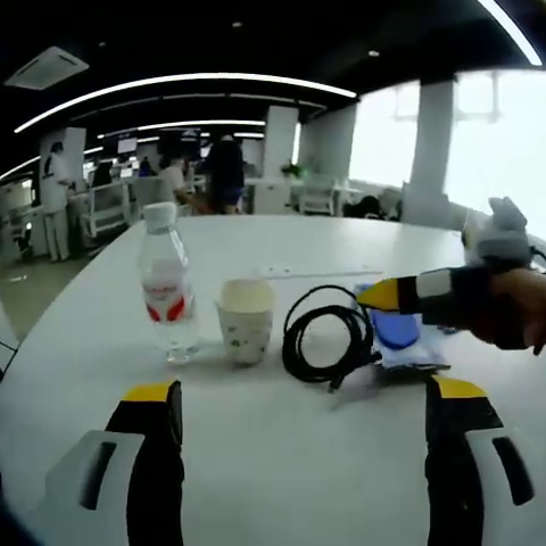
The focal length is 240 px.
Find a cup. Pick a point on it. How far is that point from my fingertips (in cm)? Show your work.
Where the fingertips would meet: pixel (292, 372), depth: about 12.4 cm
Cup: pixel (246, 302), depth: about 27.6 cm
Forward = object depth - fingertip depth = 27.6 - 12.4 = 15.2 cm
Right of the fingertips: about -5.7 cm
Down from the fingertips: about -2.4 cm
Distance = sqrt(forward^2 + right^2 + down^2) = sqrt(15.2^2 + (-5.7)^2 + (-2.4)^2) = 16.4 cm
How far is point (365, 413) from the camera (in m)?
0.21
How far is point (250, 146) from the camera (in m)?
5.25
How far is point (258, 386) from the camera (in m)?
0.24
